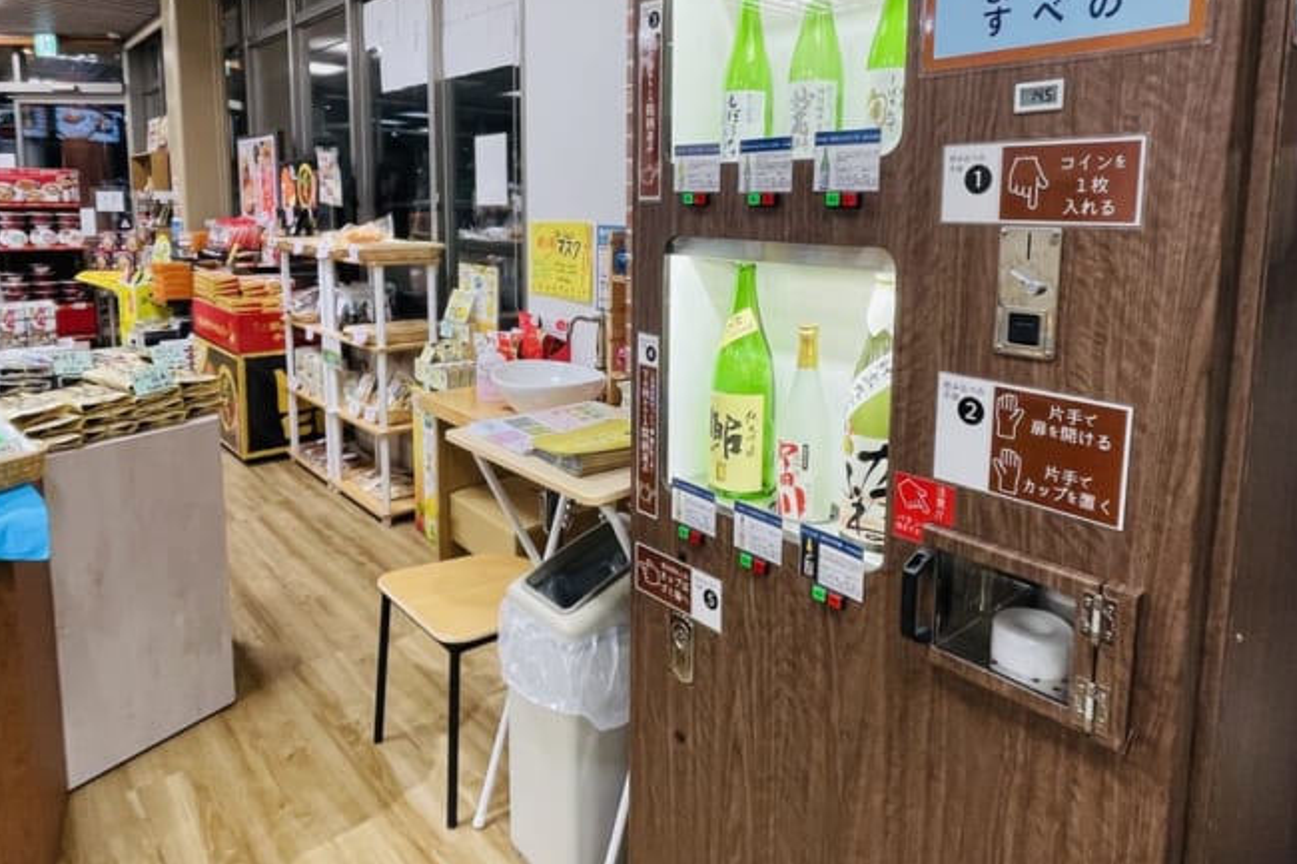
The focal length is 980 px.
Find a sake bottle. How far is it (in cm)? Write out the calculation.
Location: (868, 424)
Edge pixels: (859, 539), (884, 272)
Size in the image = sqrt((884 - 859)^2 + (539 - 272)^2) = 268 px
True size: about 32.2 cm
Depth = focal length * true size / size in the image = 980 * 32.2 / 268 = 117.7 cm
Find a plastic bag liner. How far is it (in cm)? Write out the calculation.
Location: (569, 669)
Edge pixels: (501, 639), (627, 697)
Size in the image = sqrt((627 - 501)^2 + (697 - 639)^2) = 139 px
True size: about 21.1 cm
Depth = focal length * true size / size in the image = 980 * 21.1 / 139 = 148.8 cm
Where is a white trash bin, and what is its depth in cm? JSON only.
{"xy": [567, 709], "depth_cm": 147.4}
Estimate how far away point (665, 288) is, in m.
1.27
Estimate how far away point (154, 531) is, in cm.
190.5
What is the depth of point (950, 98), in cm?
95.1
